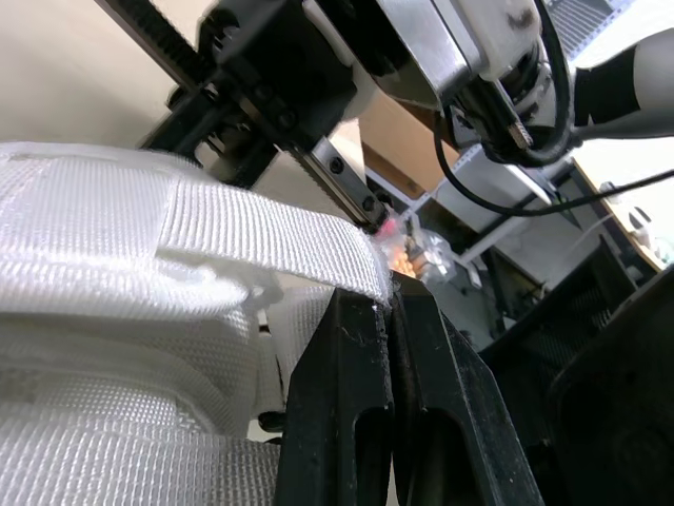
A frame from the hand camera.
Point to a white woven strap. [210, 241]
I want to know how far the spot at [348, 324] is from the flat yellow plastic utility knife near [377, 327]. I can't spot any flat yellow plastic utility knife.
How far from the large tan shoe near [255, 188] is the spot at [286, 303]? I'd need a view that shows the large tan shoe, and this one doesn't.
